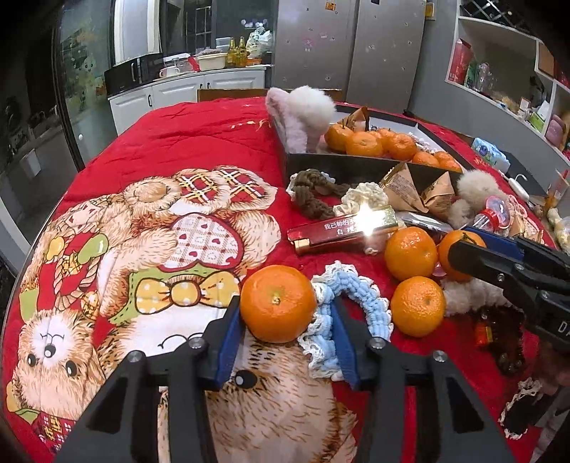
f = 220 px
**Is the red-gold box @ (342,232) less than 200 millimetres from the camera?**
yes

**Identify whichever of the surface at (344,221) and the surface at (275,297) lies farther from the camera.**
surface at (344,221)

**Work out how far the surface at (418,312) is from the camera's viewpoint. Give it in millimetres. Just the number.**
102

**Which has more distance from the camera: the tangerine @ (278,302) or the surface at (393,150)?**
surface at (393,150)

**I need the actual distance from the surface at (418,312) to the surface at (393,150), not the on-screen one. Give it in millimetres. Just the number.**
226

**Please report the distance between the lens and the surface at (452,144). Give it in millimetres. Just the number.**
413

